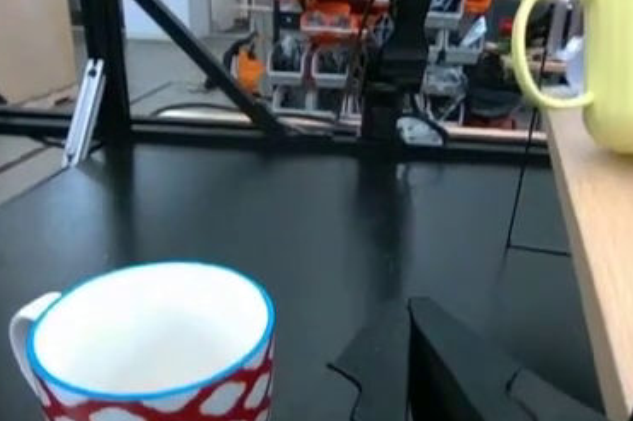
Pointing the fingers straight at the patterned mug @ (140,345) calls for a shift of 3.8 inches left and 2.7 inches down.
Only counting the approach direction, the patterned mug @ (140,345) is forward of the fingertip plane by 3.8 inches.
